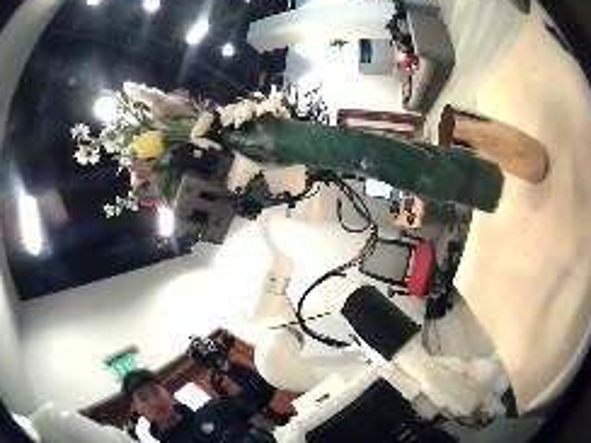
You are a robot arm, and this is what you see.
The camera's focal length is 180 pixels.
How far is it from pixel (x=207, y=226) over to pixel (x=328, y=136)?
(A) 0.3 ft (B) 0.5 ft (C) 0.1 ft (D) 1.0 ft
B
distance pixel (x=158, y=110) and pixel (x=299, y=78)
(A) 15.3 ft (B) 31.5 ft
A
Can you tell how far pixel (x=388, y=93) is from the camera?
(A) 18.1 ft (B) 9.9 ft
B
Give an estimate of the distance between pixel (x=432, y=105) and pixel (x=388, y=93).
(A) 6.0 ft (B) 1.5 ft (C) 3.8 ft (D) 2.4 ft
C
